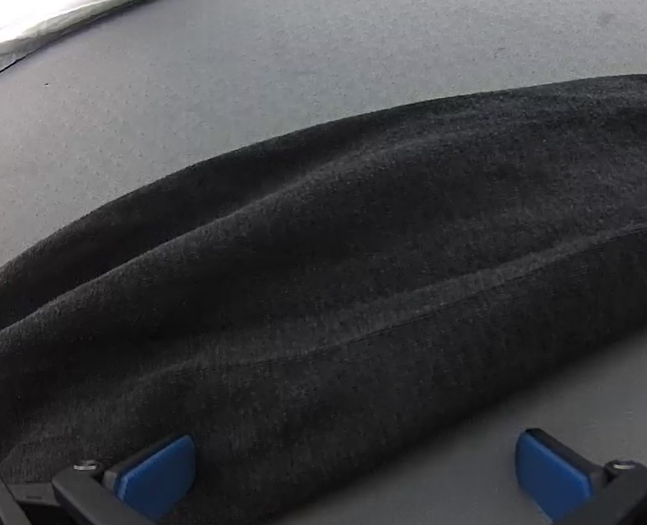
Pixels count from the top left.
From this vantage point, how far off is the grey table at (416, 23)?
28.4 centimetres from the camera.
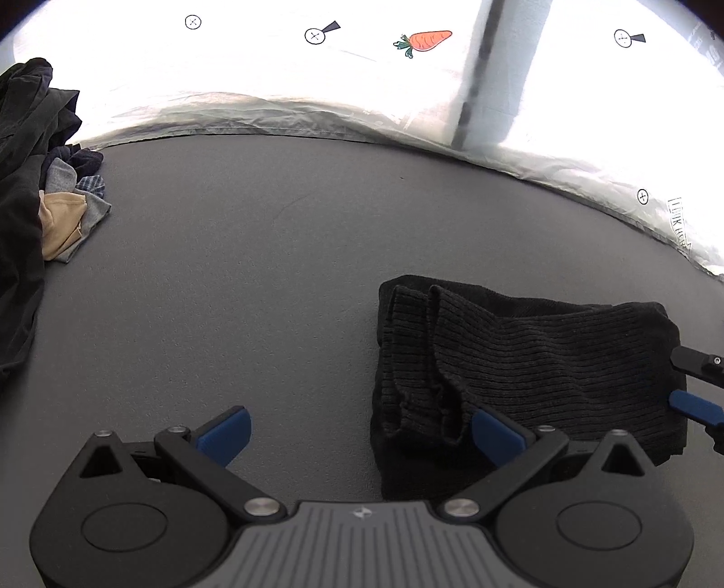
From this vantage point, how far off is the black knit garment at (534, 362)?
19.6 centimetres from the camera.
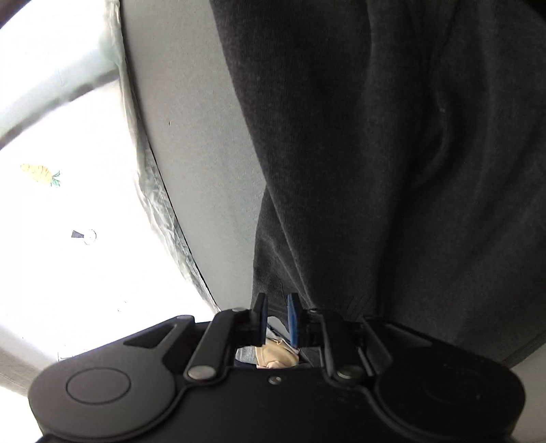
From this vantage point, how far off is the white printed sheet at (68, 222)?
26.8 centimetres from the camera.
